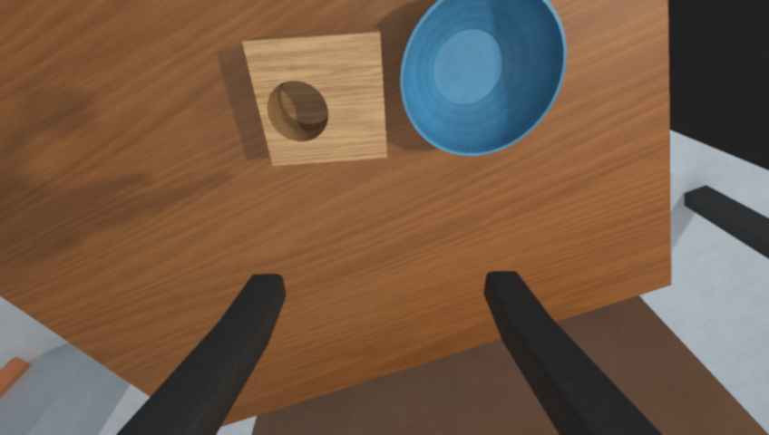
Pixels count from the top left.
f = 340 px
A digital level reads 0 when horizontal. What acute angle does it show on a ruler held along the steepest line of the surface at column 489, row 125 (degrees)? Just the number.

51

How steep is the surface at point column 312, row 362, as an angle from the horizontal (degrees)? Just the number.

0

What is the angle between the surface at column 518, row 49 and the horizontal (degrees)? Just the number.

42

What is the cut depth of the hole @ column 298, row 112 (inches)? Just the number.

1.8

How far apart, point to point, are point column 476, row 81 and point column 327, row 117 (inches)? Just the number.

5.1

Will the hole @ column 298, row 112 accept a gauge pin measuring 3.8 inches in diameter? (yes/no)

No

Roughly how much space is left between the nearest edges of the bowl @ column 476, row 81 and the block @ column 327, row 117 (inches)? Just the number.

0.5

